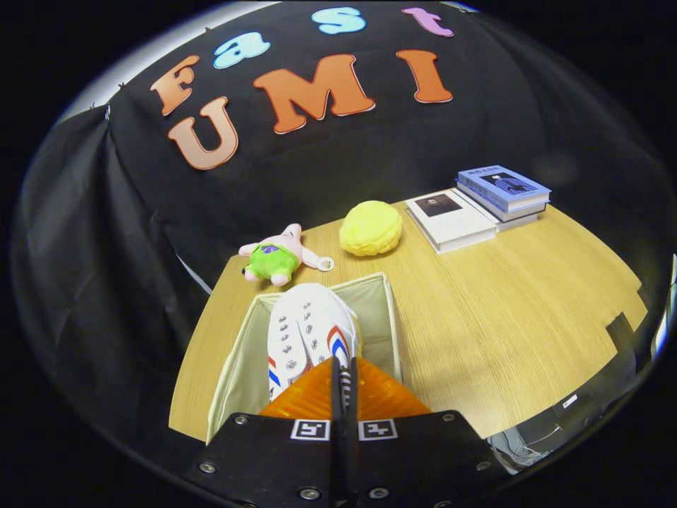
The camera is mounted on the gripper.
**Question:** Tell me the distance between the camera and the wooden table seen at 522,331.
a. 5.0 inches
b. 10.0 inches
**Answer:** b. 10.0 inches

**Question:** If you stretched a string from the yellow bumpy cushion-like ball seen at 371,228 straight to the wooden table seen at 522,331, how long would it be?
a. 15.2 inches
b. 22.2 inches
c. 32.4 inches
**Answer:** a. 15.2 inches

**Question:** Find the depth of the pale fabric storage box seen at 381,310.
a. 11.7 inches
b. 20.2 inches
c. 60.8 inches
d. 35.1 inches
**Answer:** a. 11.7 inches

